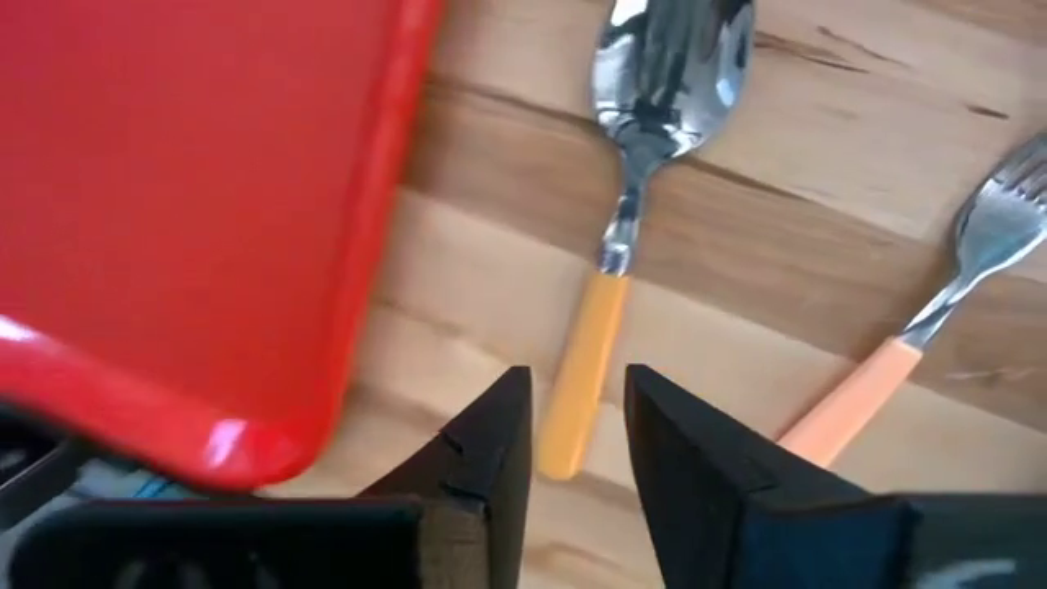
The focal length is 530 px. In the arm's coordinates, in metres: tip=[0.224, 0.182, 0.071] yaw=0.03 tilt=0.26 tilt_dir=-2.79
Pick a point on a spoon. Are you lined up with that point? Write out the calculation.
Spoon: at (609, 311)
Spot straight below the gripper: (621, 248)
Gap right in the picture ≈ -0.003 m
Gap up in the picture ≈ -0.025 m
Picture right, in the arm's axes = (cos(yaw), sin(yaw)) = (cos(0.03), sin(0.03)) = (1.000, 0.030)
Picture up, in the arm's axes = (-sin(yaw), cos(yaw)) = (-0.030, 1.000)
Move = gap right · picture right + gap up · picture up = -0.003 · (1.000, 0.030) + (-0.025) · (-0.030, 1.000) = (-0.002, -0.025) m
New position = tip + move = (0.224, 0.182) + (-0.002, -0.025) = (0.222, 0.157) m
Distance to move = √((-0.002)² + (-0.025)²) = 0.025 m
Lined up (within 0.02 m)? 0.025 ≥ 0.02, so no
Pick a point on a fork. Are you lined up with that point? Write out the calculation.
Fork: at (890, 360)
Spot straight below the gripper: (621, 248)
Gap right in the picture ≈ 0.095 m
Gap up in the picture ≈ -0.035 m
Picture right, in the arm's axes = (cos(yaw), sin(yaw)) = (cos(0.03), sin(0.03)) = (1.000, 0.030)
Picture up, in the arm's axes = (-sin(yaw), cos(yaw)) = (-0.030, 1.000)
Move = gap right · picture right + gap up · picture up = 0.095 · (1.000, 0.030) + (-0.035) · (-0.030, 1.000) = (0.096, -0.032) m
New position = tip + move = (0.224, 0.182) + (0.096, -0.032) = (0.320, 0.150) m
Distance to move = √(0.096² + (-0.032)²) = 0.101 m
Lined up (within 0.02 m)? 0.101 ≥ 0.02, so no
